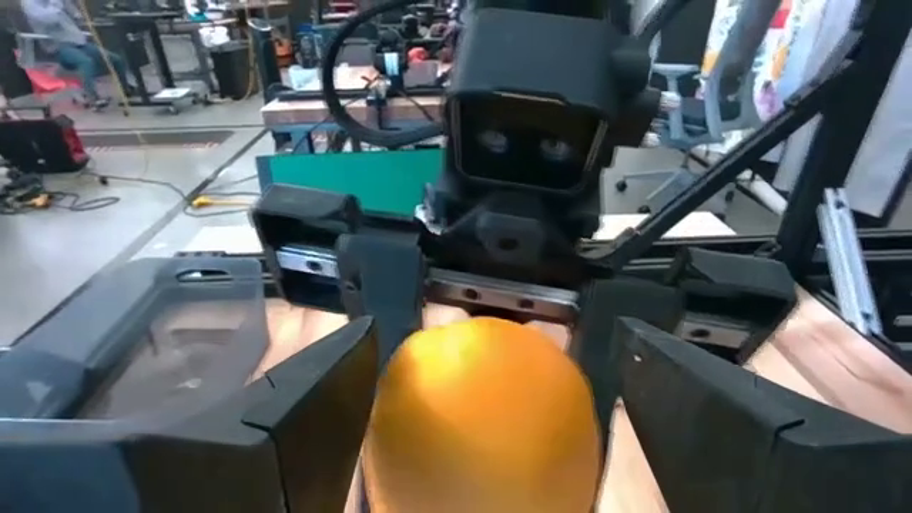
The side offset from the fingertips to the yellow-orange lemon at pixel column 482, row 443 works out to 0.005 m left.
